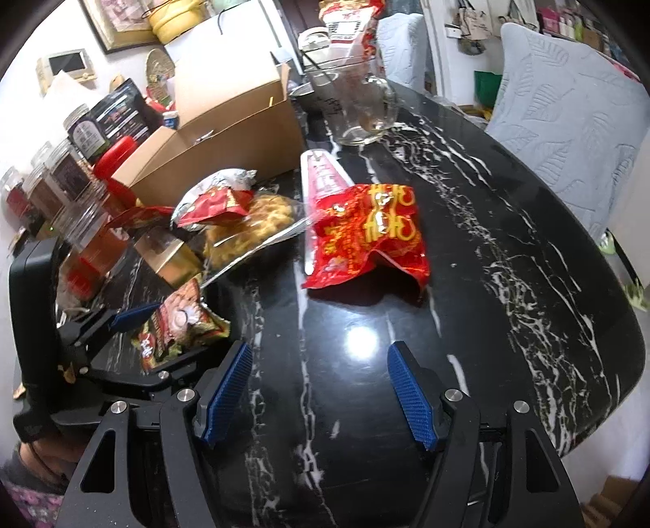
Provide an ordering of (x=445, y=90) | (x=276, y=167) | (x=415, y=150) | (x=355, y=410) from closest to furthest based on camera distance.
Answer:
1. (x=355, y=410)
2. (x=415, y=150)
3. (x=276, y=167)
4. (x=445, y=90)

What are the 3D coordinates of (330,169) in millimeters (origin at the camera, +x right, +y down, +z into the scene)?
(10, -102, 221)

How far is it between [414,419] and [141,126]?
0.618 m

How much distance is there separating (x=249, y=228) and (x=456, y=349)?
0.542ft

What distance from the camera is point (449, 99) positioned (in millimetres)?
1451

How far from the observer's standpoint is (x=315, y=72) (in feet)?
0.662

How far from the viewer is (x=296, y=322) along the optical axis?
0.167m

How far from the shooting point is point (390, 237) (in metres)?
0.138

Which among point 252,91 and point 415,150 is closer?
point 415,150

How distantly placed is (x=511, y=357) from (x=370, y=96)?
0.909 ft

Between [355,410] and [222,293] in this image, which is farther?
[222,293]

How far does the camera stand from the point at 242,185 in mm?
216

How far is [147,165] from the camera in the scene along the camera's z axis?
0.958 ft

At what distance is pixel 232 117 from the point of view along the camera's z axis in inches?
15.67

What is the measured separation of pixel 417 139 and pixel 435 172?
0.262 ft

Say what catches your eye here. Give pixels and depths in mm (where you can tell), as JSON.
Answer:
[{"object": "glass jug", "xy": [362, 106]}, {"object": "red snack bag", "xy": [366, 236], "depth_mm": 148}, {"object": "padded chair", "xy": [569, 122]}]

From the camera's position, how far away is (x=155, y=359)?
0.149m

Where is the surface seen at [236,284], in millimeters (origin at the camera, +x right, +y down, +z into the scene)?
(-71, 6, 203)
